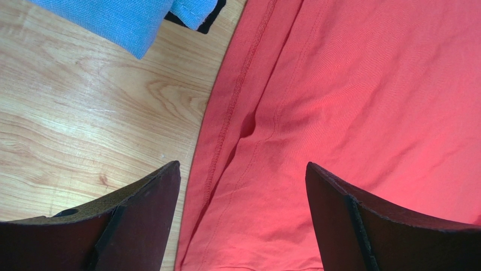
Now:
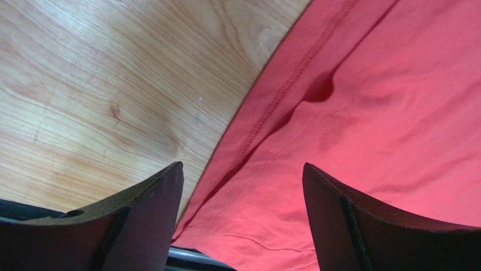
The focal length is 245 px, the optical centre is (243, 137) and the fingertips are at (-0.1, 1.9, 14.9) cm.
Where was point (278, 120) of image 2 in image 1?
[227, 157]
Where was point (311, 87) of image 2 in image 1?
[242, 126]
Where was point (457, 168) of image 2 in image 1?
[406, 158]
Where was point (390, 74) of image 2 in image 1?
[299, 102]
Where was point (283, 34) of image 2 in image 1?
[207, 98]
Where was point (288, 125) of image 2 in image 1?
[235, 159]
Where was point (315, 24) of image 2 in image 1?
[226, 86]
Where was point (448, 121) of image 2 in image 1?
[372, 122]
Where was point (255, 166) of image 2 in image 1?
[222, 198]
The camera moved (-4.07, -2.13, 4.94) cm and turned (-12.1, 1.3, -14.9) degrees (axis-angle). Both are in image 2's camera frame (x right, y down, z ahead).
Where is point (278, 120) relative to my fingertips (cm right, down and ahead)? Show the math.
Match in image 1: (227, 157)
Lens distortion: small
Without the rotation = (227, 157) rotated by (12.1, -1.3, 14.9) degrees = (223, 100)
Parallax in x = 223 - 278 = -55 px
Pixels from centre = 223 - 243 = -20 px
Depth = (focal length * move right - pixels from centre * move ahead) / parallax = (245 * (-4.07) - (-20) * 4.94) / (-55) = (-997.15 - (-98.8)) / (-55) = -898.35 / (-55) = 16.3 cm
Right of the camera = (x - centre x) * depth / focal length = (278 - 243) * 16.3 / 245 = 2.3 cm
Down from the camera = (y - centre y) * depth / focal length = (120 - 137) * 16.3 / 245 = -1.1 cm
From the fingertips = (right, down, depth) - fingertips = (2.3, -1.1, 16.3) - (-0.1, 1.9, 14.9) = (2.4, -3.0, 1.4) cm
If I closed now, would that point be between the fingertips? no
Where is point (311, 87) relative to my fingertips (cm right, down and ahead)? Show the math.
Match in image 1: (242, 126)
Lens distortion: small
Without the rotation = (242, 126) rotated by (12.1, -1.3, 14.9) degrees = (246, 73)
Parallax in x = 246 - 311 = -65 px
Pixels from centre = 246 - 243 = 3 px
Depth = (focal length * move right - pixels from centre * move ahead) / parallax = (245 * (-4.07) - 3 * 4.94) / (-65) = (-997.15 - 14.82) / (-65) = -1011.97 / (-65) = 15.6 cm
Right of the camera = (x - centre x) * depth / focal length = (311 - 243) * 15.6 / 245 = 4.3 cm
Down from the camera = (y - centre y) * depth / focal length = (87 - 137) * 15.6 / 245 = -3.2 cm
From the fingertips = (right, down, depth) - fingertips = (4.3, -3.2, 15.6) - (-0.1, 1.9, 14.9) = (4.4, -5.1, 0.7) cm
If I closed now, would that point be between the fingertips? no
